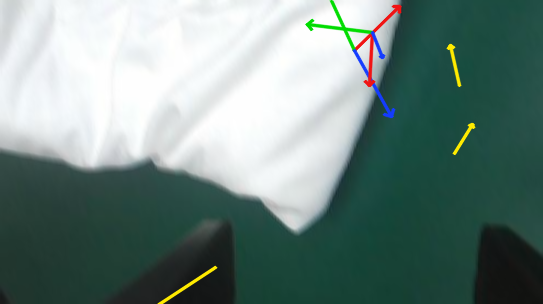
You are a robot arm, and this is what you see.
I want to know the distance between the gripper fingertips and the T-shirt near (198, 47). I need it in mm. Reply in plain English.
Distance from the claw tips to the T-shirt near (198, 47) is estimated at 182 millimetres.
